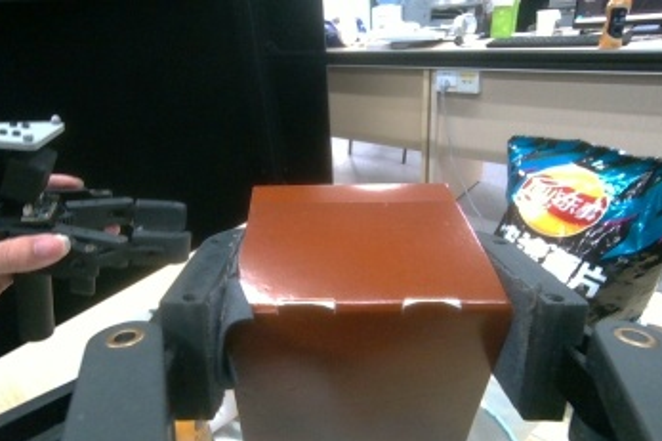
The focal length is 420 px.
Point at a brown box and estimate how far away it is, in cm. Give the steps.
Location: (365, 350)
Edges: (252, 321), (508, 321)
Size in the image = 508 - 252 = 256 px
Actual size ≈ 4.7 cm
Depth = focal length * actual size / size in the image = 420 * 4.7 / 256 = 7.7 cm
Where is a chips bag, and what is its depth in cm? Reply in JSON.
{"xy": [596, 220], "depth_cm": 29.5}
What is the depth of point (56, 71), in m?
1.07
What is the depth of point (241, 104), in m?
1.51
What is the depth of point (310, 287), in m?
0.08
